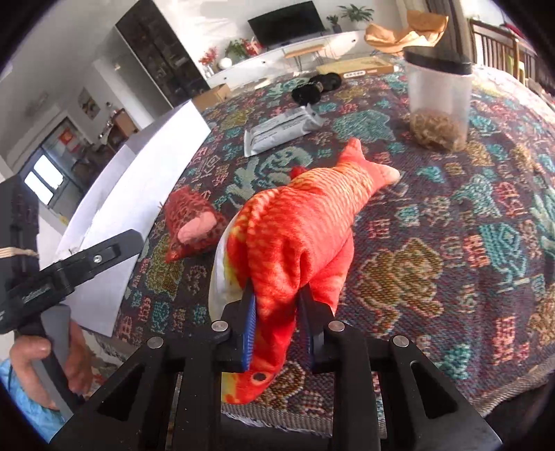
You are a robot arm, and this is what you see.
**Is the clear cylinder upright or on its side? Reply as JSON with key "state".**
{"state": "upright"}

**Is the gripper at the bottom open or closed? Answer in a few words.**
Partly open, with a small gap

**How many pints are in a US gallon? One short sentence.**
There are 8 pints in a US gallon.

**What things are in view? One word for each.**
table, gripper, hand, box, fabric, cylinder, plants

**Please tell me whether the point located at 301,222 or the point at 160,88 is farther from the camera.**
Probably the point at 160,88.

**I'd like the distance from the camera to the point at 346,310.**
0.148 meters or so.

